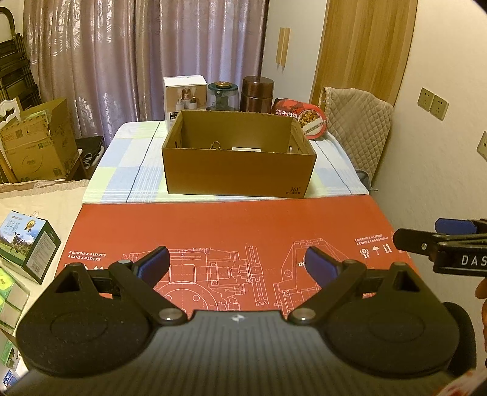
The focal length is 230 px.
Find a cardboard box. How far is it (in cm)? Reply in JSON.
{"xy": [264, 156], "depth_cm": 46.7}
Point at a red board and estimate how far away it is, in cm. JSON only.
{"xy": [237, 255], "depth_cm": 42.4}
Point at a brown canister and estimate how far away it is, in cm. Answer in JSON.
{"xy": [256, 99], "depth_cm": 71.9}
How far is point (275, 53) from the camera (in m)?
1.15
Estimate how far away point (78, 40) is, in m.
1.02
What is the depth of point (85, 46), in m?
1.08
